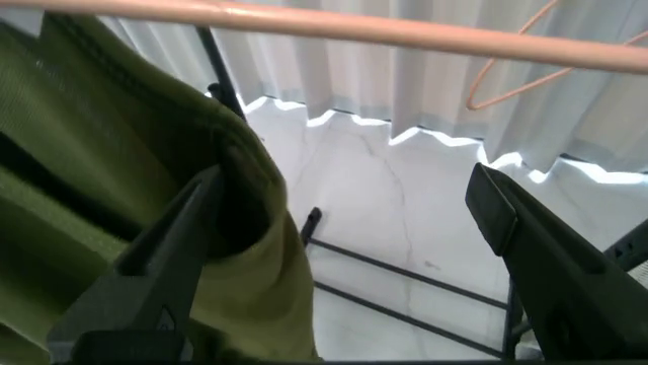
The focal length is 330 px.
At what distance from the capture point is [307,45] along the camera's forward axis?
128.6 centimetres

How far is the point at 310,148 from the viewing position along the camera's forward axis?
4.914 feet

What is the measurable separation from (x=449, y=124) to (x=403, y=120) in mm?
181

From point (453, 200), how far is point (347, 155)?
1.560 feet

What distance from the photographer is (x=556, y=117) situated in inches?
42.12

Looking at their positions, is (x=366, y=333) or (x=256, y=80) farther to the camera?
(x=256, y=80)

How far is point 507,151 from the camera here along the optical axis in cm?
123.5

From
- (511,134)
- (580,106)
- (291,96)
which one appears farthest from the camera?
(291,96)

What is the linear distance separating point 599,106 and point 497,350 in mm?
806

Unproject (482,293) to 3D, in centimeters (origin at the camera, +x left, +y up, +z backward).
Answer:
(-50.8, -35.7, -103.4)

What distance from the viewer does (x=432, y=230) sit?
46.68 inches

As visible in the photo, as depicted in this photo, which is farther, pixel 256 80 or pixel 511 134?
pixel 256 80

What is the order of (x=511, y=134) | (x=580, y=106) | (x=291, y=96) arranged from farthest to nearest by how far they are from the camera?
(x=291, y=96), (x=511, y=134), (x=580, y=106)

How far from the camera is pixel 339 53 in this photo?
1292 millimetres

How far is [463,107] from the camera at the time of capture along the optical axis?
1.217m

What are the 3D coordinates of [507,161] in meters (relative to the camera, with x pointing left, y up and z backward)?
(-0.725, 0.080, -1.275)

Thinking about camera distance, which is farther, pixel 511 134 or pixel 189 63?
pixel 189 63

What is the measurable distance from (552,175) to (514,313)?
1.942 ft

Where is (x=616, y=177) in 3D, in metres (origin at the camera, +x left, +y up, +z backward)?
(-1.064, 0.014, -1.171)

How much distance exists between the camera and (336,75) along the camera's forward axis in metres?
1.392

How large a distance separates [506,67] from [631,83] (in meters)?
0.326

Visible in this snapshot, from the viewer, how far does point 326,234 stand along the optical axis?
1.233 meters

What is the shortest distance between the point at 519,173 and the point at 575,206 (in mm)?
214
